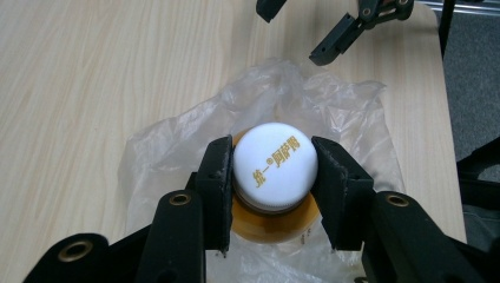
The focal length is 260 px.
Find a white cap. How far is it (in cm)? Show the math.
Pixel: (275, 158)
Endpoints: (275, 123), (275, 212)
Size in pixels = 212 − 123 = 89 px
Actual size ≈ 3.1 cm
Distance from the camera = focal length × actual size ÷ size in pixels = 260 × 3.1 ÷ 89 = 9.1 cm
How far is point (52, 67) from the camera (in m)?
0.32
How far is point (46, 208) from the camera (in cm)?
26.3
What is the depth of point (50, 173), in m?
0.27
